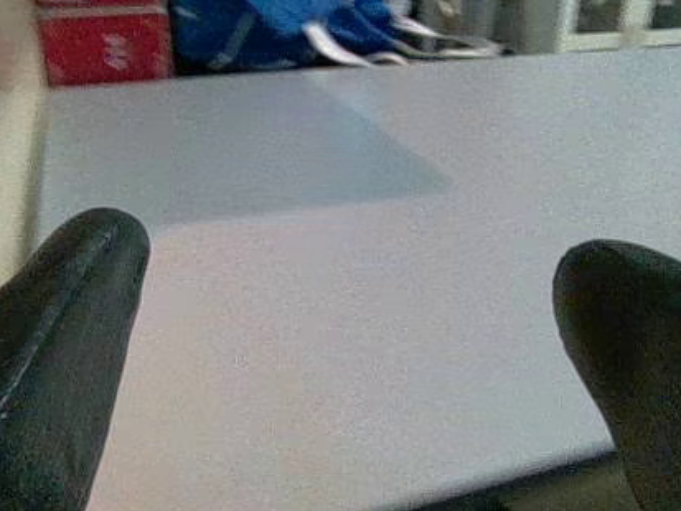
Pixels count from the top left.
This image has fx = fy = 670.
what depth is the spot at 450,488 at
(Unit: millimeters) About 260 mm.
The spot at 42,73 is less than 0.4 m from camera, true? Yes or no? No.
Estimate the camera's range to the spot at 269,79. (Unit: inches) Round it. The depth is 34 in.
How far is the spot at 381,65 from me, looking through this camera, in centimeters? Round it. Close to 97 cm.
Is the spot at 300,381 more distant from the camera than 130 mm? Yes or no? Yes.
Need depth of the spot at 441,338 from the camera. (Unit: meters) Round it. 0.35 m.
